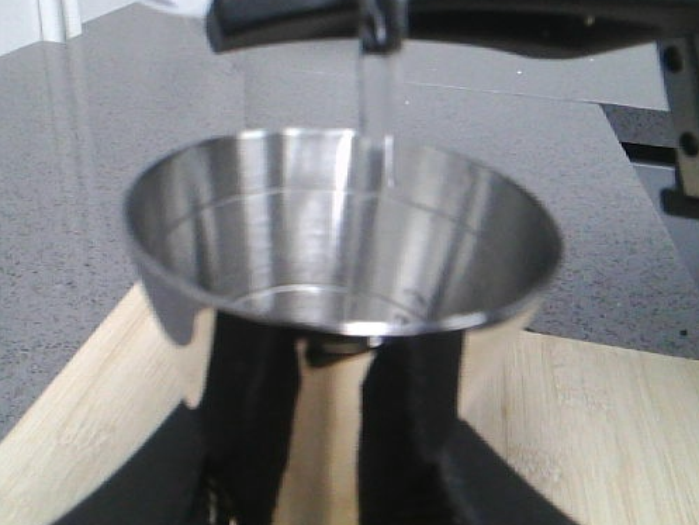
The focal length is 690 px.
The estimated depth of the point at (x=604, y=328) from the camera is 374 mm.
The scene depth at the point at (x=658, y=349) is 362 mm.
The point at (x=511, y=9) has a depth from the camera of 93 mm.
